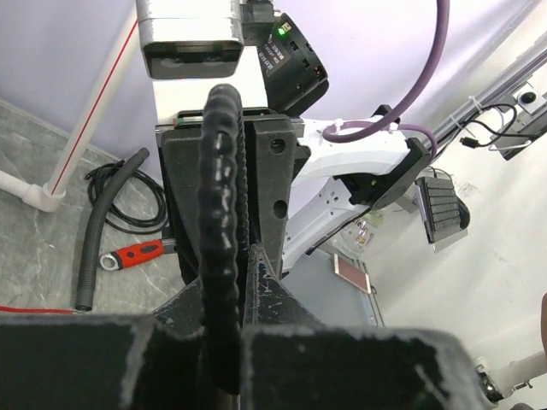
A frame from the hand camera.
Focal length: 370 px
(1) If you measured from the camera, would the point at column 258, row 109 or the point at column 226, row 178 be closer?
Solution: point at column 226, row 178
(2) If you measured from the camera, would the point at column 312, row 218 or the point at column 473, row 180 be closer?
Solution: point at column 312, row 218
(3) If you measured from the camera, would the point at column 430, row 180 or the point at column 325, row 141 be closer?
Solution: point at column 325, row 141
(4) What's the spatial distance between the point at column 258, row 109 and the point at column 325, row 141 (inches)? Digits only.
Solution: 8.2
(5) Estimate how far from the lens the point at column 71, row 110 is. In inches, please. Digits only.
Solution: 29.3
